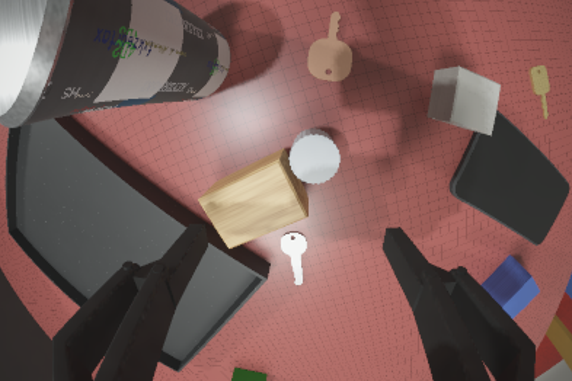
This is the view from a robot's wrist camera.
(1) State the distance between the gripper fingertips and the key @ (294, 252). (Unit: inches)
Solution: About 2.7 inches
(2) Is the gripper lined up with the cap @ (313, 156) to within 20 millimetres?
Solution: No
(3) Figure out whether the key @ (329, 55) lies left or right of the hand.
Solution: Right
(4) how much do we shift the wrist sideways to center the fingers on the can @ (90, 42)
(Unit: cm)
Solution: Left 4.7 centimetres
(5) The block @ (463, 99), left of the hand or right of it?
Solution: Right
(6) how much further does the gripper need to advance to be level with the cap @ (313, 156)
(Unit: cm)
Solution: About 2.4 centimetres
